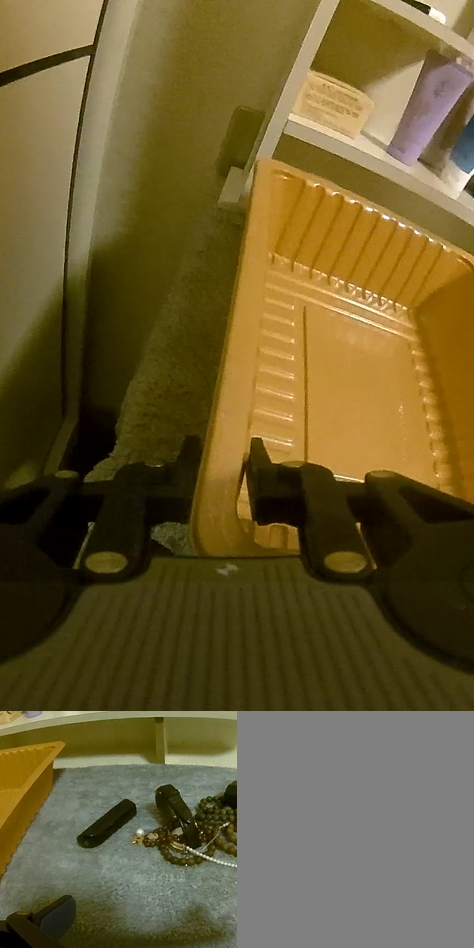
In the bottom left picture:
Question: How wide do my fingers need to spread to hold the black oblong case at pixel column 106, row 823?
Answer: 0.023 m wide.

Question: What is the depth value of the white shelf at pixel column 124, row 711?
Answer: Approximately 0.319 m.

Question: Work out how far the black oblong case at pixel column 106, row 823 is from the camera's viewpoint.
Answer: Close to 0.273 m.

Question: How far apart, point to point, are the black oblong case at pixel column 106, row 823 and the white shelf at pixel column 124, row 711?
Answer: Just about 0.166 m.

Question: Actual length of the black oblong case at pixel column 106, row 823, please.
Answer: Maybe 0.078 m.

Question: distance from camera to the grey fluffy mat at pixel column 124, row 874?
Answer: 0.241 m, roughly.

